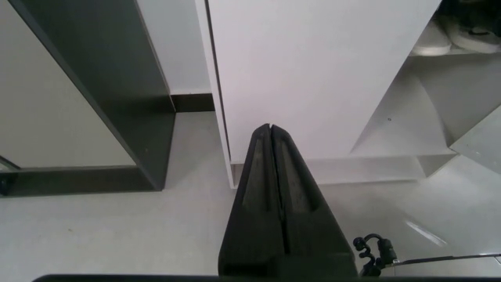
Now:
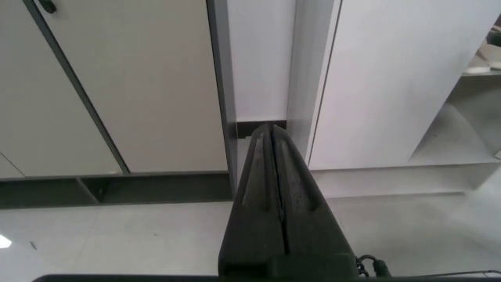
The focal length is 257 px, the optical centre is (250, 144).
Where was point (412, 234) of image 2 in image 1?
[352, 228]
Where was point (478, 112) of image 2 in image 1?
[442, 91]
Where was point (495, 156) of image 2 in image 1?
[449, 147]
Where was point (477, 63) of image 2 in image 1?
[435, 41]
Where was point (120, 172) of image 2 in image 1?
[6, 169]
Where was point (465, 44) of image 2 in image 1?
[408, 20]
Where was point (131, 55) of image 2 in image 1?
out of view
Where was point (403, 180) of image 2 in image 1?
[351, 166]
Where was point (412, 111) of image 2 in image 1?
[345, 103]
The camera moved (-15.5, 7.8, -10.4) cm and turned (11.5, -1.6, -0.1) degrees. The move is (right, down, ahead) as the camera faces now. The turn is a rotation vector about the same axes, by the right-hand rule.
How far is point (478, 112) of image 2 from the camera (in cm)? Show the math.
Match in image 1: (442, 91)
Lens distortion: small
Corrected for the turn = (442, 91) rotated by (-11.5, 1.6, 0.1) degrees = (449, 143)
Shift in y = 143 - 112 = 31 px
Pixels from centre = 143 - 144 = -1 px
Depth = (focal length * move down - pixels from centre * move ahead) / shift = (257 * 7.8 - (-1) * (-10.4)) / 31 = (2004.6 - 10.4) / 31 = 1994.2 / 31 = 64.3 cm
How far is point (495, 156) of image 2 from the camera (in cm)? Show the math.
Match in image 1: (449, 147)
Lens distortion: small
Corrected for the turn = (449, 147) rotated by (-11.5, 1.6, 0.1) degrees = (466, 200)
Shift in y = 200 - 156 = 44 px
Pixels from centre = 200 - 144 = 56 px
Depth = (focal length * move down - pixels from centre * move ahead) / shift = (257 * 7.8 - 56 * (-10.4)) / 44 = (2004.6 - (-582.4)) / 44 = 2587 / 44 = 58.8 cm
